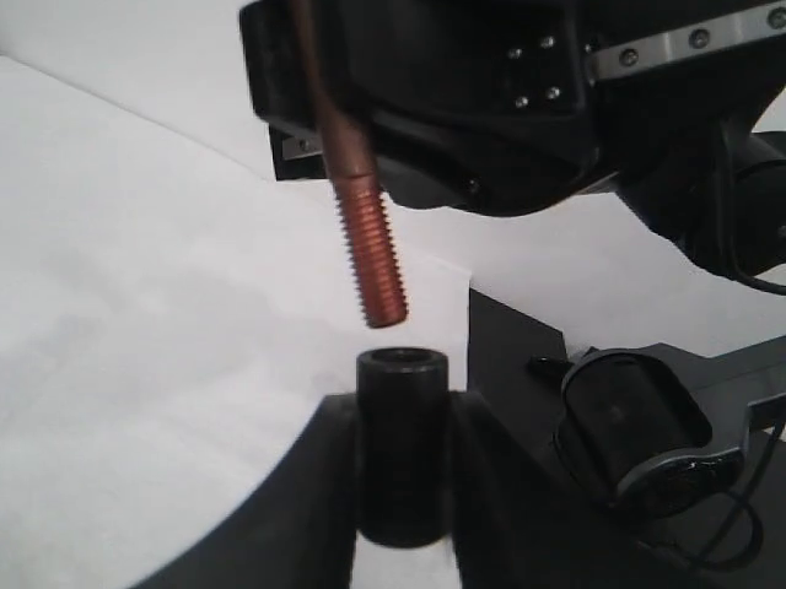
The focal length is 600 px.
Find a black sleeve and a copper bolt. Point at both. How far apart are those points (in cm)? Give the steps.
Black sleeve: at (402, 490), depth: about 10.6 cm
Copper bolt: at (366, 220), depth: about 12.4 cm
Offset in the image plane: about 4.9 cm
Depth offset = 12.4 - 10.6 = 1.8 cm
Total distance = sqrt(offset in the image plane^2 + depth offset^2) = sqrt(4.9^2 + 1.8^2) = 5.2 cm
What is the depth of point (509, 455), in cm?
9.0
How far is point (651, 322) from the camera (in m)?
0.701
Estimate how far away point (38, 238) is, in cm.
48.4
